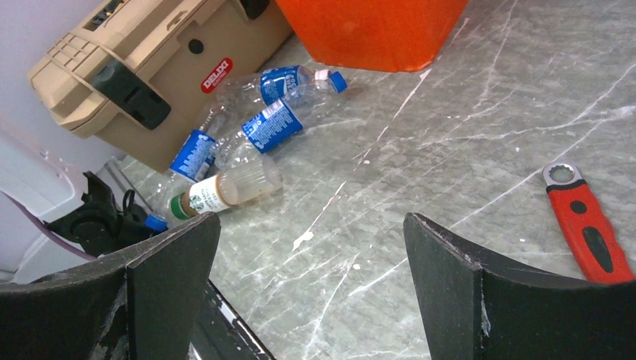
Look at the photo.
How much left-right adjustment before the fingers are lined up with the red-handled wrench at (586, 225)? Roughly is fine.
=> Right 242 millimetres.
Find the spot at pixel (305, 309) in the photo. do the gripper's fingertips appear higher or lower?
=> Higher.
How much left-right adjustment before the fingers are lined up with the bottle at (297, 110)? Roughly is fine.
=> Left 39 millimetres.
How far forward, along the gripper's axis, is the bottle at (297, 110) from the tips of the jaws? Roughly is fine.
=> About 345 millimetres.
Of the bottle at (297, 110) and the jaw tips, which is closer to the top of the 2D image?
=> The bottle at (297, 110).
